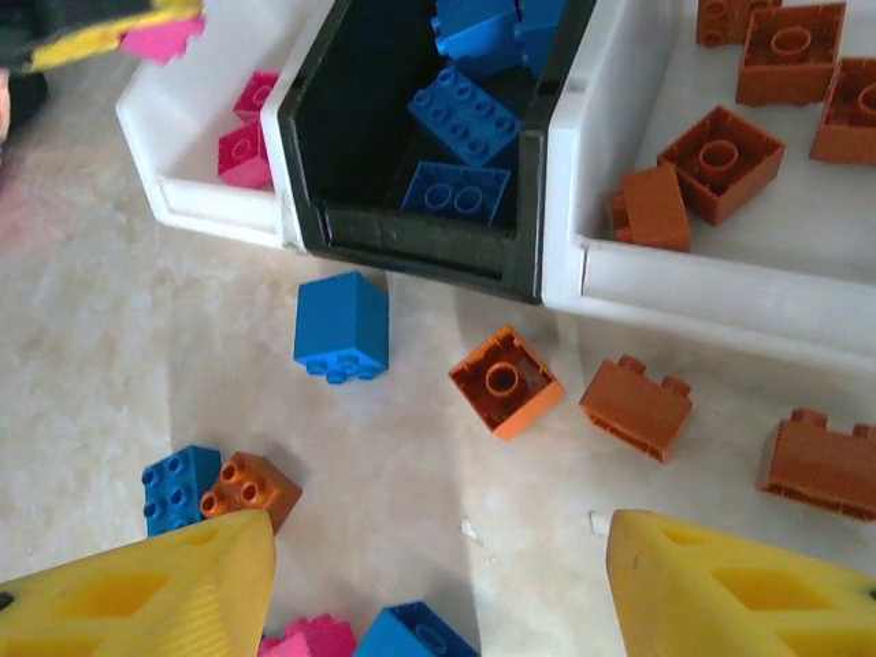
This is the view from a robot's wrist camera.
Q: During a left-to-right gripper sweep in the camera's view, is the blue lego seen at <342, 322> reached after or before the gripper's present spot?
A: Before.
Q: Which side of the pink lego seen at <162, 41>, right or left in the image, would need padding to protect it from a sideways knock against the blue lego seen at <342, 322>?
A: Right.
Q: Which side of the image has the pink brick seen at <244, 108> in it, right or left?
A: Left.
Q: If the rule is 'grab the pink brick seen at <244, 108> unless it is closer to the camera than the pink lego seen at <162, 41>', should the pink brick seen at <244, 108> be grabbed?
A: Yes.
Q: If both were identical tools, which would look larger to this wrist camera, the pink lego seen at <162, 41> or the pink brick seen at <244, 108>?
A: The pink lego.
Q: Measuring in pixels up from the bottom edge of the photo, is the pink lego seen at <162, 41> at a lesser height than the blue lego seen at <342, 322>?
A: No.
